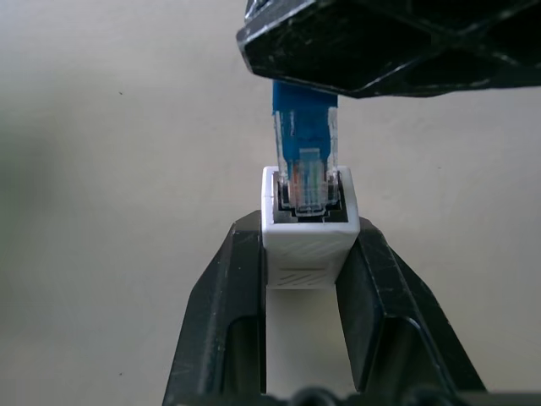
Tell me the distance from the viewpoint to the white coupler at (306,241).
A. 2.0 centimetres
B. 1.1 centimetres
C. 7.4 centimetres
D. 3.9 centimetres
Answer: C
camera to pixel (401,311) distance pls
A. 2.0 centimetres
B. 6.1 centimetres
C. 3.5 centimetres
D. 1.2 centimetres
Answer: B
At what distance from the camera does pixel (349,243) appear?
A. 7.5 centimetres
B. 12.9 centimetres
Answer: A
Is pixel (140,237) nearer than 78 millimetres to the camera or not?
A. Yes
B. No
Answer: B
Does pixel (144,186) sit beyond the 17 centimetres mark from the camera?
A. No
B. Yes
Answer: A
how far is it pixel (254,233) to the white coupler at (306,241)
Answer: 1.2 centimetres
